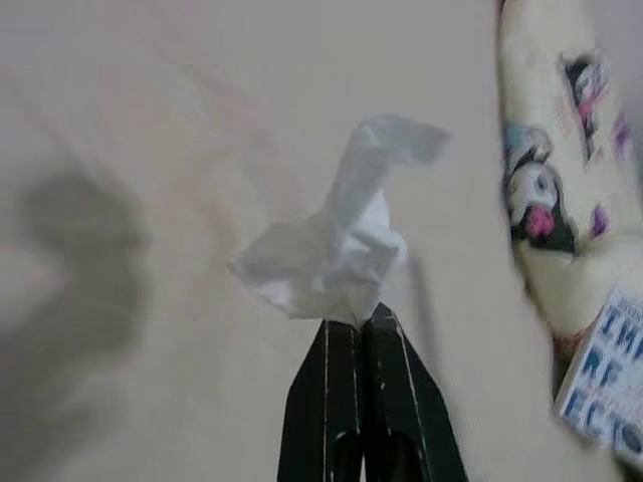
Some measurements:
real distance point <596, 39> to point <120, 320> (cm):
104.4
viewer distance to the tissue near <336, 251> (cm):
9.2
farther-by point <576, 86> vs point <426, 337> (cm):
46.2
point <343, 341> → the tissue near <336, 251> length (cm):
2.1
point <343, 341> distance from viewpoint (cm):
8.1
nearer the camera, point <596, 39> or point <120, 320>:
point <120, 320>
